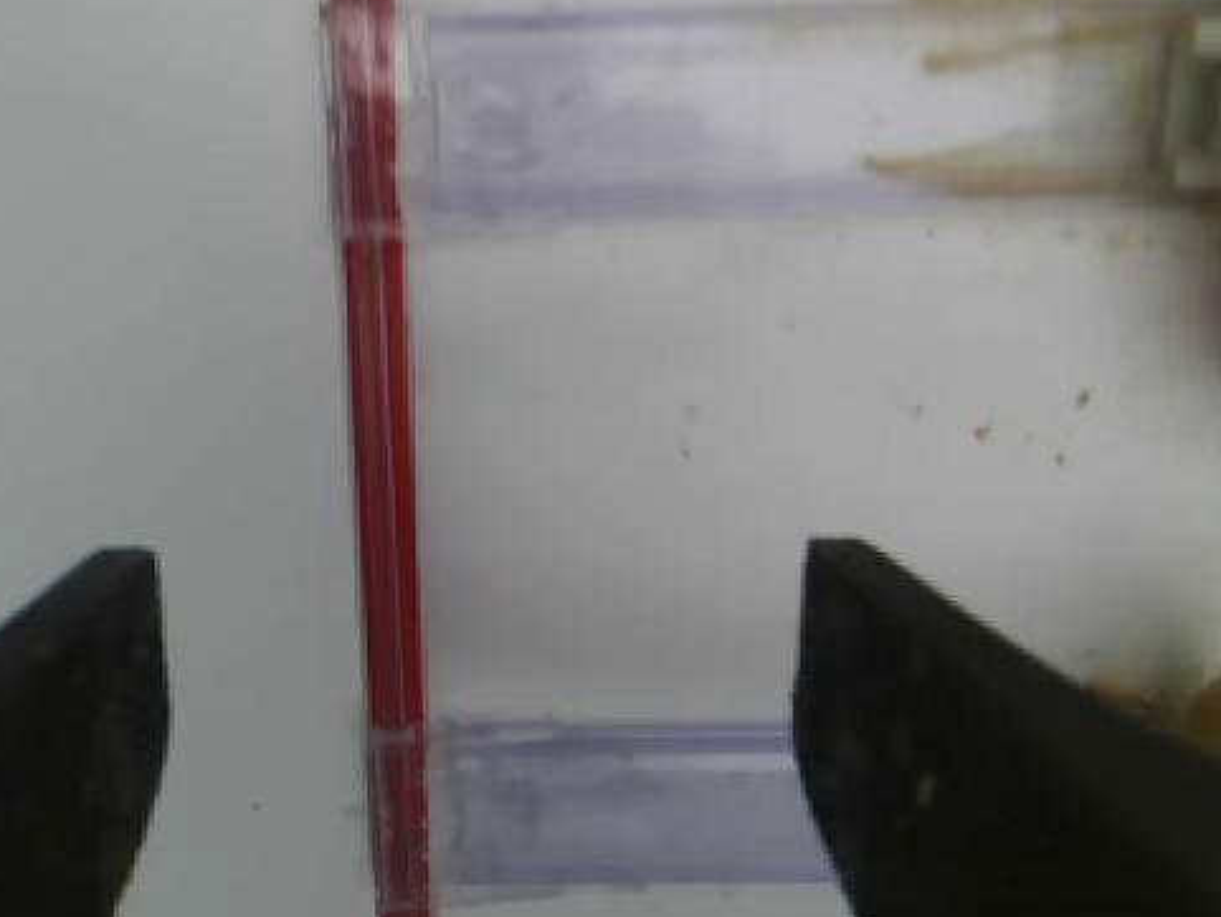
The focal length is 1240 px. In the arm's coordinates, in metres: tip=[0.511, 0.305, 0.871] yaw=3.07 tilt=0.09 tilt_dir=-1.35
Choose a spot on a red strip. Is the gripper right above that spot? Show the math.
Red strip: at (376, 434)
Going straight down, the gripper lands at: (487, 340)
Error right in the picture ~ -0.020 m
Error up in the picture ~ -0.017 m
Picture right, in the arm's axes = (cos(yaw), sin(yaw)) = (cos(3.07), sin(3.07)) = (-0.997, 0.072)
Picture up, in the arm's axes = (-sin(yaw), cos(yaw)) = (-0.072, -0.997)
Move = error right * picture right + error up * picture up = -0.020 * (-0.997, 0.072) + (-0.017) * (-0.072, -0.997) = (0.021, 0.016) m
Goal = tip + move = (0.511, 0.305) + (0.021, 0.016) = (0.532, 0.321) m
Distance to move = sqrt(0.021**2 + 0.016**2) = 0.026 m
Lined up (within 0.02 m)? 0.026 >= 0.02, so no
